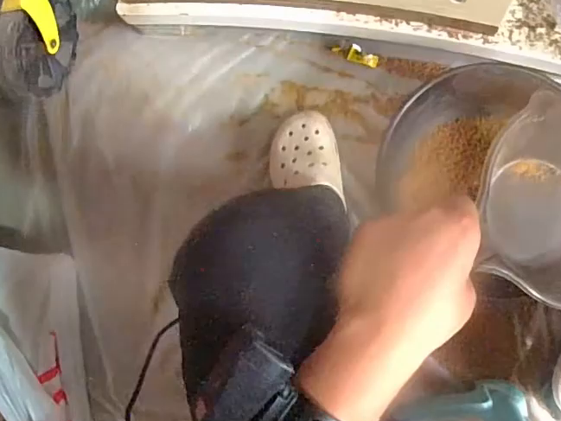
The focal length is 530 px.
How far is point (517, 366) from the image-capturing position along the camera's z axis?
0.732 meters

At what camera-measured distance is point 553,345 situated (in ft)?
2.381

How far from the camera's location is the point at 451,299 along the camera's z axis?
1.022ft

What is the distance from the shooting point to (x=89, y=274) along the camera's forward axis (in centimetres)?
87.2

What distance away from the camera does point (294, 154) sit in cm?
78.6

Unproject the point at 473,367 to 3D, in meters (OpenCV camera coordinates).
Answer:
(0.290, 0.238, 0.739)

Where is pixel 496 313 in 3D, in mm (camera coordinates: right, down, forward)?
(329, 155, 750)

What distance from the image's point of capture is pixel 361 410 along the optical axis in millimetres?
284

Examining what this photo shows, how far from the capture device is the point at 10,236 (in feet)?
2.977

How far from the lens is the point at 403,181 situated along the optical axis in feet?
2.518

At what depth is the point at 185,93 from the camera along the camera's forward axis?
34.77 inches
